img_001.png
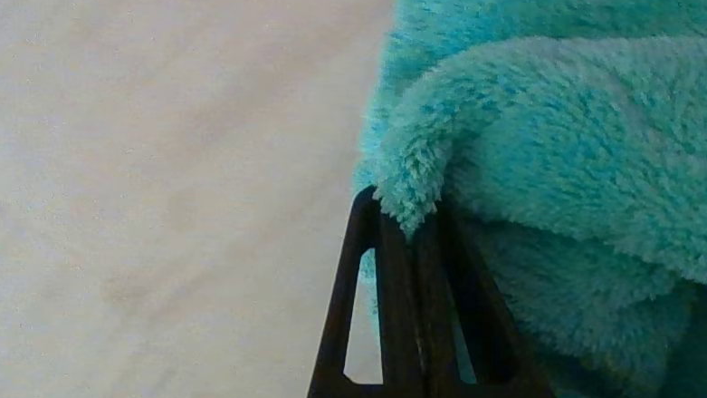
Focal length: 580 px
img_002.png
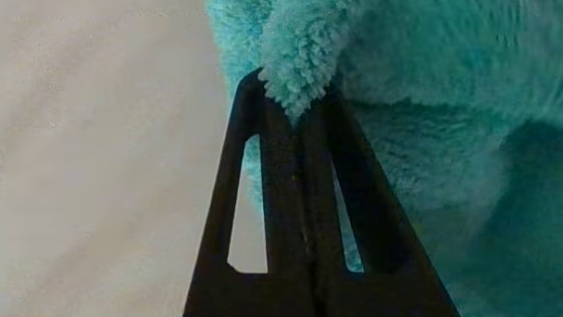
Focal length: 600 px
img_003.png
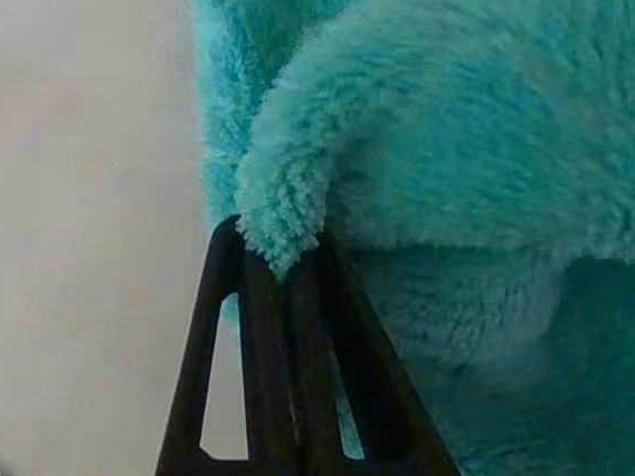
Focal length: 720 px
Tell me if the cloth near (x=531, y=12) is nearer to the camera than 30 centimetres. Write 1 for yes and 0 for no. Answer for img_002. 1
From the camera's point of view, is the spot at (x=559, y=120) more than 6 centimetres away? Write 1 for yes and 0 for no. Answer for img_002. 1
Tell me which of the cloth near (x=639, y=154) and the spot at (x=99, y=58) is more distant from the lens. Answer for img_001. The spot at (x=99, y=58)
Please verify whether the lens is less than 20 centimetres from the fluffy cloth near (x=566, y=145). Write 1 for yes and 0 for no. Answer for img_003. 1
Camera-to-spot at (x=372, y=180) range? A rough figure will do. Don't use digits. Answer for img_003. Twelve centimetres
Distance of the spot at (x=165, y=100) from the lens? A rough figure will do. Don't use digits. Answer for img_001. Sixteen centimetres
